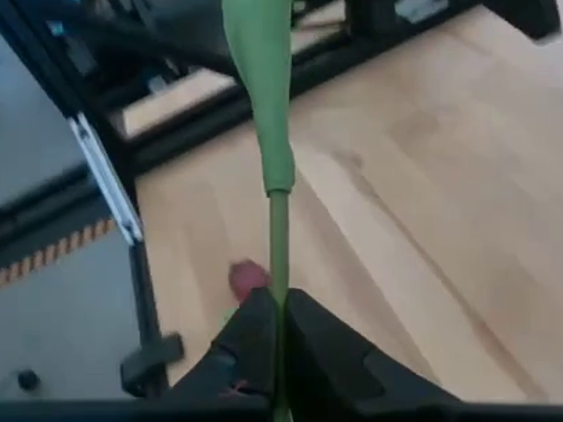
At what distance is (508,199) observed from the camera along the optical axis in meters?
0.372

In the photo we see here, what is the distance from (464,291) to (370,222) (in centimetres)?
9.8

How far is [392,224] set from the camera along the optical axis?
0.387 meters

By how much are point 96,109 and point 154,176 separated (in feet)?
0.340

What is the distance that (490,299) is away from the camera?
32.1 cm

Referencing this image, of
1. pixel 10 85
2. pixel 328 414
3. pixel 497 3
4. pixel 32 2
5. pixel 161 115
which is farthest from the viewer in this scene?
pixel 10 85

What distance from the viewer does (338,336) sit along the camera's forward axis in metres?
0.079

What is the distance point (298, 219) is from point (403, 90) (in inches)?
7.80

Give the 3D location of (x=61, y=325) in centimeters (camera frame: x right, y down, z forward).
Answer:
(-77.1, 40.1, 147.9)

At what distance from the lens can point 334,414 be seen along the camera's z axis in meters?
0.065

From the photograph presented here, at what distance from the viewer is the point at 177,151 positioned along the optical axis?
0.551m

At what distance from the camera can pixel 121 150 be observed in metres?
0.524

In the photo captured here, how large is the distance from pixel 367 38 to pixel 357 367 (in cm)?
55.1

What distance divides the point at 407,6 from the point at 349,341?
0.590 meters

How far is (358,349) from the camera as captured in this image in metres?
0.074

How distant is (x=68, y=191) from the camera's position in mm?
550

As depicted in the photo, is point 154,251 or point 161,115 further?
point 161,115

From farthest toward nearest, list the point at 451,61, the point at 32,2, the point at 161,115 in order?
the point at 161,115
the point at 451,61
the point at 32,2

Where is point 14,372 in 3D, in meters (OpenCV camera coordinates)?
(-0.902, 0.546, 1.402)

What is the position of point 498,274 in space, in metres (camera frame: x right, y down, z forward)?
(0.154, 0.046, 0.332)

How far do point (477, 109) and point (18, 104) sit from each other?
134.85 inches

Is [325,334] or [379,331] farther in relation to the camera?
[379,331]

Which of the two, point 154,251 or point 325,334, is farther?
point 154,251
